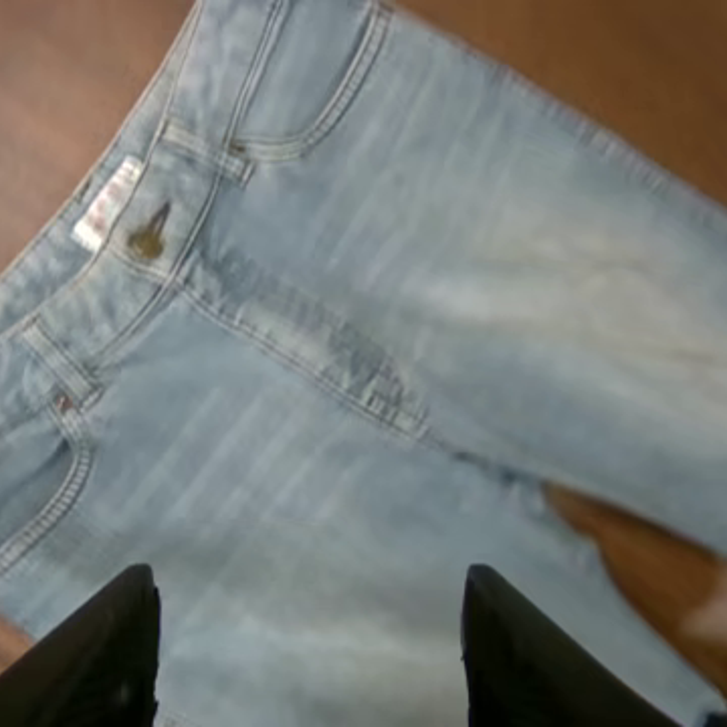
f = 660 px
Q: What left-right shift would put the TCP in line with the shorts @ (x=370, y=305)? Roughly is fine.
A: right 3 cm
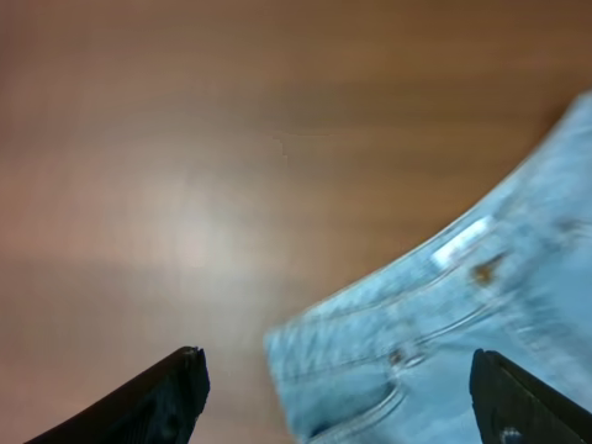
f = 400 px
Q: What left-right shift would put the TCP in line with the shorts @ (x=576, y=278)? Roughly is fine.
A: right 18 cm
